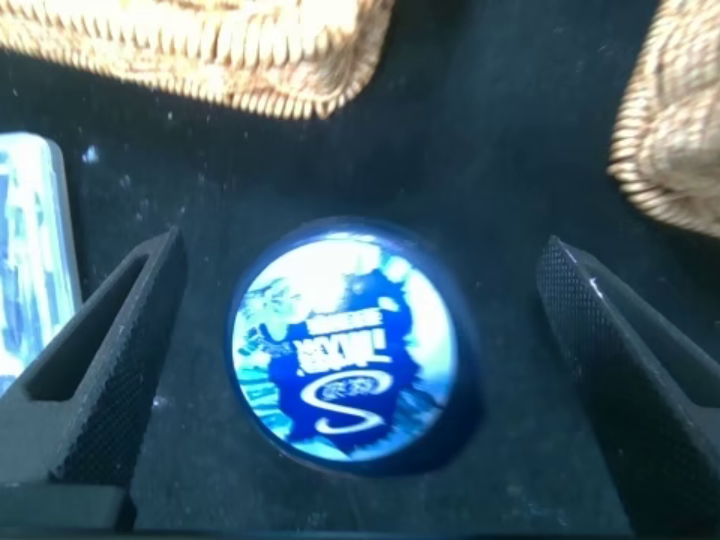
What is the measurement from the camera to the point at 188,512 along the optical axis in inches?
6.90

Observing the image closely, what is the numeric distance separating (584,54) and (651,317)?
0.10m

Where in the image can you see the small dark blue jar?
(350, 353)

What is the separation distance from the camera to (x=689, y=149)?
0.13 meters

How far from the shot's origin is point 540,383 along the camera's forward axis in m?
0.17

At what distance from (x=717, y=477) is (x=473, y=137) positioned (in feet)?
0.38

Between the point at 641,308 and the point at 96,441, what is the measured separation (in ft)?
0.34

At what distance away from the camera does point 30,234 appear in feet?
0.51

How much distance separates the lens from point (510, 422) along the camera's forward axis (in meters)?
0.17

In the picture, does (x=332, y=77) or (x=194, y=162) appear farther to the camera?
(x=194, y=162)

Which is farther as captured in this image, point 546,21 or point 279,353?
point 546,21

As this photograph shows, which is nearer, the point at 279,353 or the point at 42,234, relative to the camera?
the point at 279,353

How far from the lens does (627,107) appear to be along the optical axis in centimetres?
15.3

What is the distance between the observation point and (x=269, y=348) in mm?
100

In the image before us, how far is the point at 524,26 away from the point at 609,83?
32 millimetres

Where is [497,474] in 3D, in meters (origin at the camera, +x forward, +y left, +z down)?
(0.171, -0.047, 0.071)

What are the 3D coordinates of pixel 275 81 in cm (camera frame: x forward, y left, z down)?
(13.5, 2.4, -5.3)

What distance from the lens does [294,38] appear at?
9.2 cm
